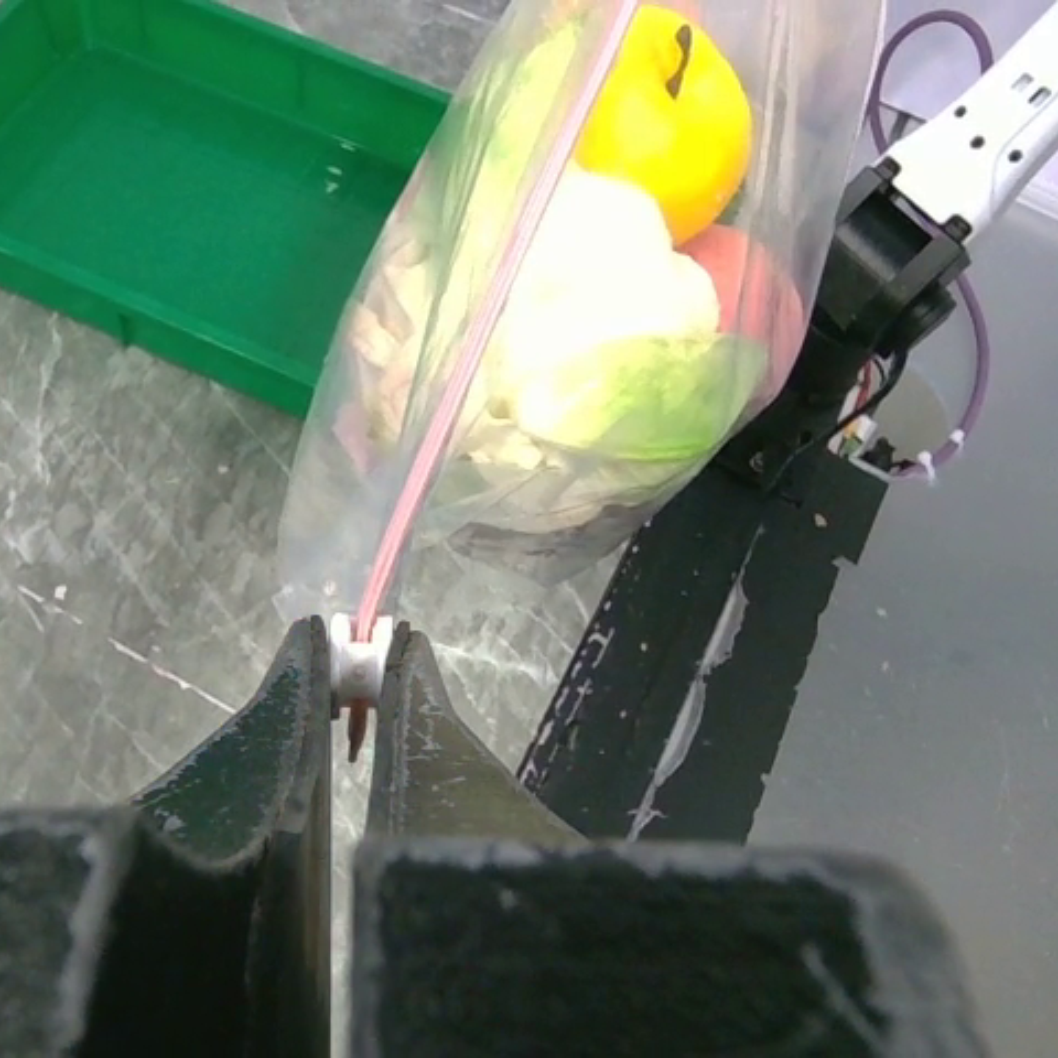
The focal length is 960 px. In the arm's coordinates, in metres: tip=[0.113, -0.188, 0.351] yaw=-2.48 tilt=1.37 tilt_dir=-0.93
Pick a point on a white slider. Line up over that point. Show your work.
White slider: at (355, 657)
Where the gripper would land: (313, 904)
Gap right in the picture ≈ -0.003 m
Gap up in the picture ≈ -0.009 m, after correcting for the viewing angle (in raw pixels, the point is above the landing spot)
Picture right, in the arm's axes = (cos(yaw), sin(yaw)) = (cos(-2.48), sin(-2.48)) = (-0.789, -0.614)
Picture up, in the arm's axes = (-sin(yaw), cos(yaw)) = (0.614, -0.789)
Move = gap right × picture right + gap up × picture up = -0.003 × (-0.789, -0.614) + (-0.009) × (0.614, -0.789) = (-0.003, 0.009) m
New position = tip + move = (0.113, -0.188) + (-0.003, 0.009) = (0.110, -0.179) m
Length of the move = √((-0.003)² + 0.009²) = 0.009 m
Lined up already (within 0.02 m)? 0.009 < 0.02, so yes
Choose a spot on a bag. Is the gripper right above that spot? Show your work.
Bag: at (514, 463)
Where the gripper would land: (313, 904)
Gap right in the picture ≈ 0.040 m
Gap up in the picture ≈ 0.076 m
Picture right, in the arm's axes = (cos(yaw), sin(yaw)) = (cos(-2.48), sin(-2.48)) = (-0.789, -0.614)
Picture up, in the arm's axes = (-sin(yaw), cos(yaw)) = (0.614, -0.789)
Move = gap right × picture right + gap up × picture up = 0.040 × (-0.789, -0.614) + 0.076 × (0.614, -0.789) = (0.015, -0.085) m
New position = tip + move = (0.113, -0.188) + (0.015, -0.085) = (0.128, -0.273) m
Length of the move = √(0.015² + (-0.085)²) = 0.086 m
Lined up (within 0.02 m)? 0.086 ≥ 0.02, so no
